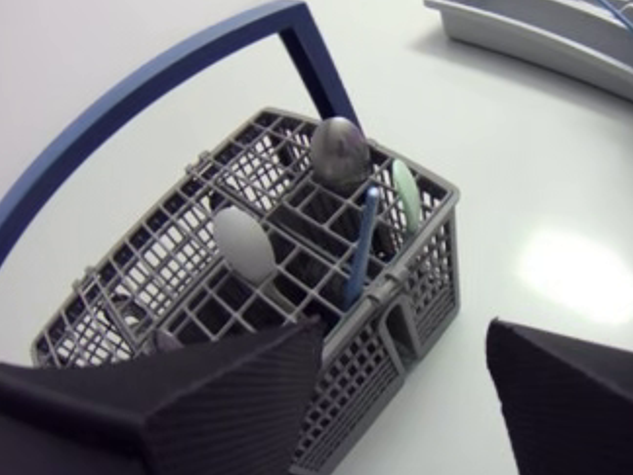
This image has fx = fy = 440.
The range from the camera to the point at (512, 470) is 21.4 centimeters.
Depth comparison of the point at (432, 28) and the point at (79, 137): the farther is the point at (432, 28).
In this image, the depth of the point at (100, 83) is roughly 55.6 centimeters.
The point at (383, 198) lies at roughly 20.5 centimeters from the camera.
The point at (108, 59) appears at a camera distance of 54.7 centimeters.
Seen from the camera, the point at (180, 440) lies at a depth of 5.2 centimeters.
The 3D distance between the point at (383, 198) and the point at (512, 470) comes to 17.4 centimeters.
